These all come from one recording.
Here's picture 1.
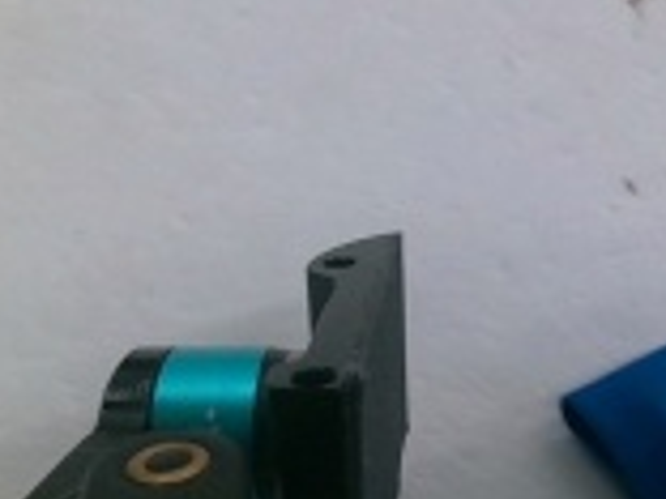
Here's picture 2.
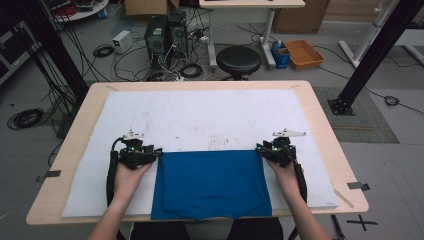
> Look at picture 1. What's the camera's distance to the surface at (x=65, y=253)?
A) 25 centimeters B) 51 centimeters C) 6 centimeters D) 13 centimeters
D)
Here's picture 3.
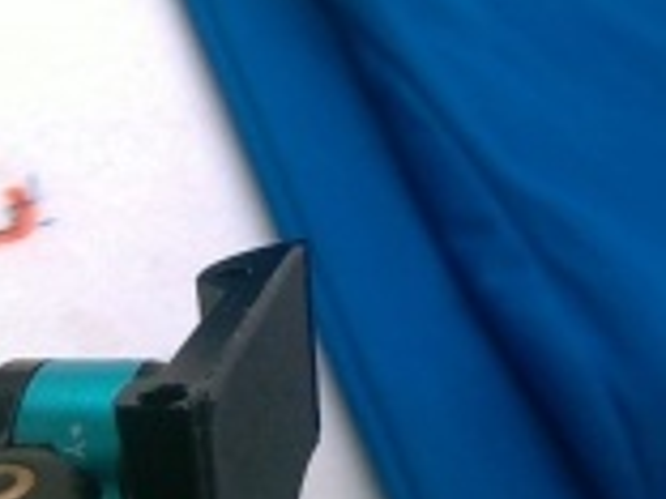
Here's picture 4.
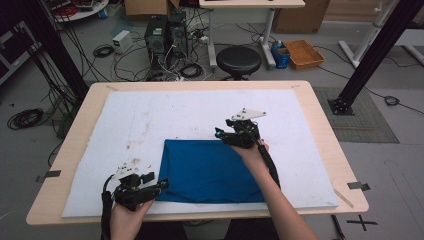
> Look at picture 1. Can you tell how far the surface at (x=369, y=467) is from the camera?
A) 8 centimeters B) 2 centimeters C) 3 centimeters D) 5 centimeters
A)
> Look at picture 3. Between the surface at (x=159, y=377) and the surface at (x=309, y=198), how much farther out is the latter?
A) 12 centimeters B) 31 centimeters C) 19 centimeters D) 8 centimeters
D)
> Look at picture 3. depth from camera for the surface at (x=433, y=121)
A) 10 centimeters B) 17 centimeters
B)
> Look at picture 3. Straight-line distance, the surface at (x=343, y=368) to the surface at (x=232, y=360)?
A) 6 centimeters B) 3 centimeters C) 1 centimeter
A)
